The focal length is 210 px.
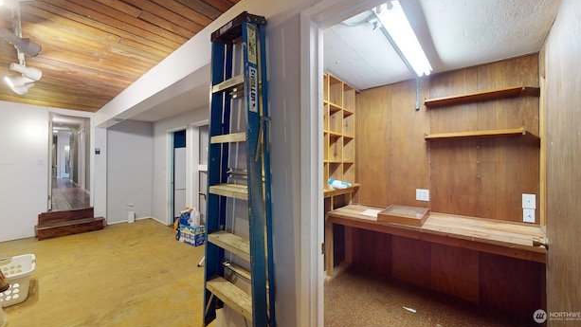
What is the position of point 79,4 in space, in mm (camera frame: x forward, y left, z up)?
(1362, 1326, 1001)

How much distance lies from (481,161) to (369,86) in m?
1.40

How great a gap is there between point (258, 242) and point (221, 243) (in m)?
0.29

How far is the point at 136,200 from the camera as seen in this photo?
4980 mm

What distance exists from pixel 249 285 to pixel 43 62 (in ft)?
9.70

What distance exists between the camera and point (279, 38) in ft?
3.63

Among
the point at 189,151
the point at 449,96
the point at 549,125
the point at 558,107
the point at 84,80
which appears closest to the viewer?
the point at 558,107

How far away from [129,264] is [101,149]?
2.94 meters

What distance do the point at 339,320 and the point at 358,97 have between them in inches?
96.0

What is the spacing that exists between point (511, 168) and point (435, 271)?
122 cm

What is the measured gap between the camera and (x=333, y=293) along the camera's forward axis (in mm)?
2210

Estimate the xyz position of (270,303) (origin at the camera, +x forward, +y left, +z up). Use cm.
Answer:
(106, 10, -69)

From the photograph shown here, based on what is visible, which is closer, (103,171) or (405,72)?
(405,72)

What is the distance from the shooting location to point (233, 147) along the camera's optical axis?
1.37m

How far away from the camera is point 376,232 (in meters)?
2.58

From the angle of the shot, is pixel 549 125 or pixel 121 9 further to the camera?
pixel 121 9

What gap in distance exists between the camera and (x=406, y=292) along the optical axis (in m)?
2.20

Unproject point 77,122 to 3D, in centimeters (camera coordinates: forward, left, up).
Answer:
(597, 583, 112)

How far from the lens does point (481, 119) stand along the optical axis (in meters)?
2.01

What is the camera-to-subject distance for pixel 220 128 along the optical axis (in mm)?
1343

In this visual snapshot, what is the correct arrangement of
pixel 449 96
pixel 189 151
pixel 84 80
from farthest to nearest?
pixel 189 151
pixel 84 80
pixel 449 96

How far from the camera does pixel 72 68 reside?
2.32 metres
